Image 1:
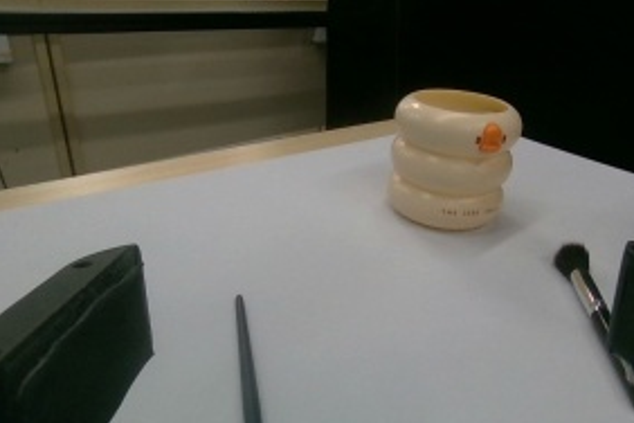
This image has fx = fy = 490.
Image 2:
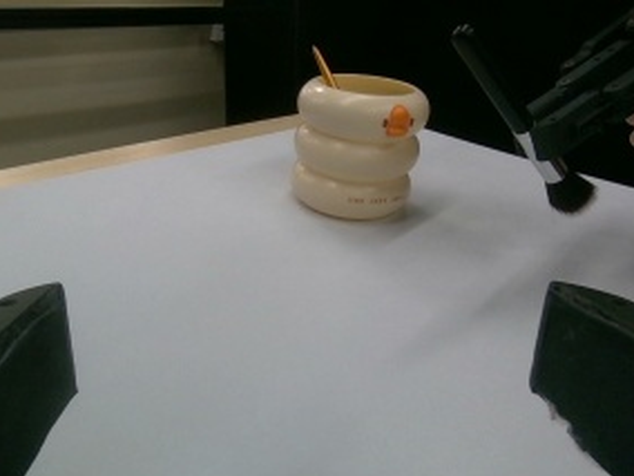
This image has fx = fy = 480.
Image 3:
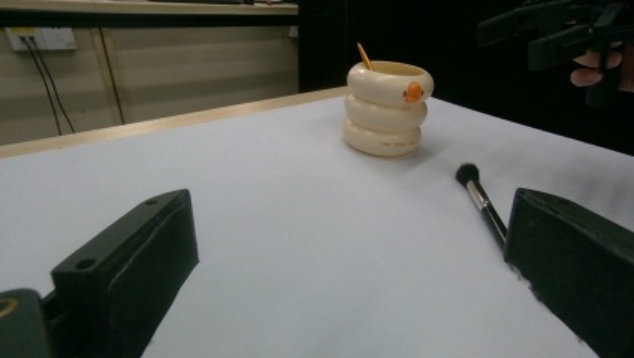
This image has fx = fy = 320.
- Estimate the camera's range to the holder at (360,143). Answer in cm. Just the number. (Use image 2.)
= 35.9
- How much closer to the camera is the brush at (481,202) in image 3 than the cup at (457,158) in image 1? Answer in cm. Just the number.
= 6.5
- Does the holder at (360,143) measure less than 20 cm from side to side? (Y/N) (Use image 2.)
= Y
